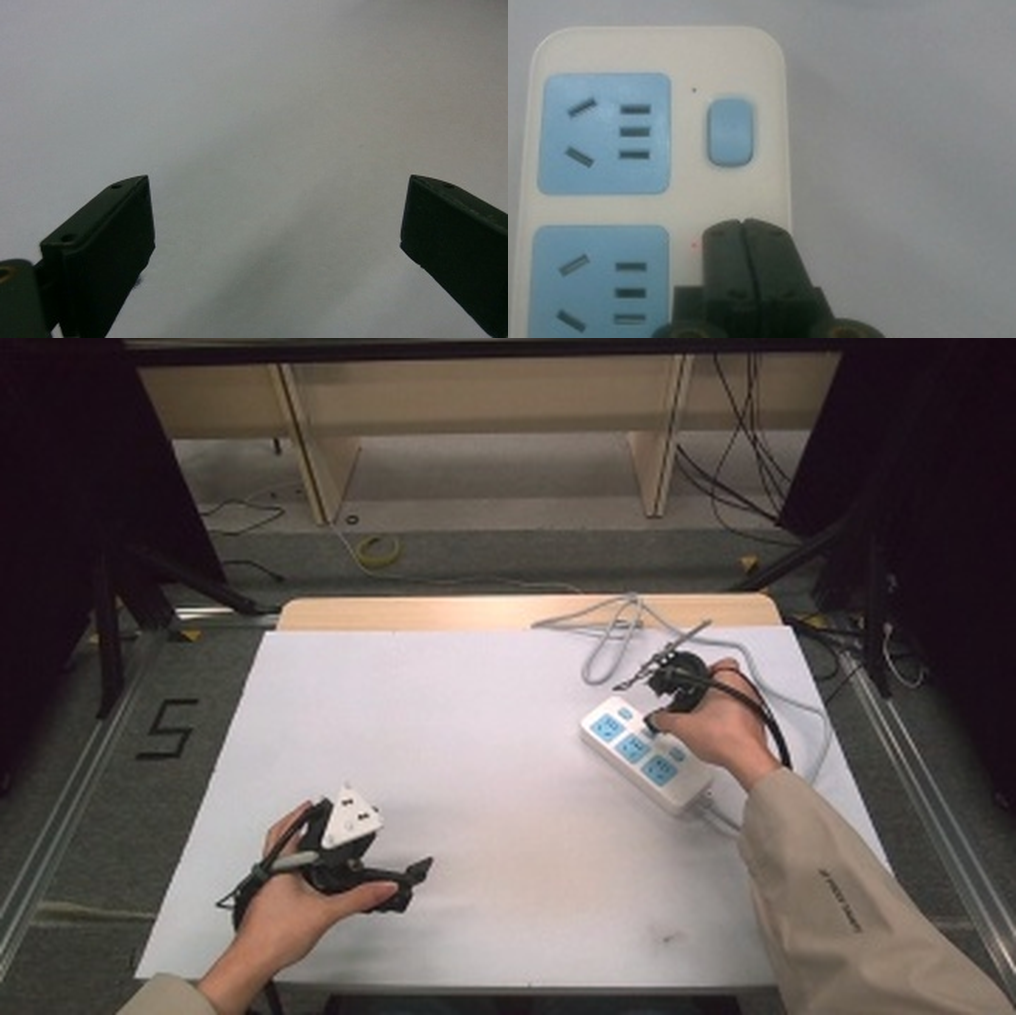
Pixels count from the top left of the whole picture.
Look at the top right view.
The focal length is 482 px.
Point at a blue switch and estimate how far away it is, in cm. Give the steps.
Pixel: (730, 131)
Edge pixels: (730, 98), (730, 166)
Size in the image = 166 - 98 = 68 px
True size ≈ 1.9 cm
Distance = focal length × true size / size in the image = 482 × 1.9 / 68 = 13.5 cm
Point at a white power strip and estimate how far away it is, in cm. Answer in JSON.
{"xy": [659, 199], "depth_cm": 12.3}
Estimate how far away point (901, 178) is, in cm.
15.8
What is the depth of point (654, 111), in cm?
12.8
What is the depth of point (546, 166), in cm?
12.5
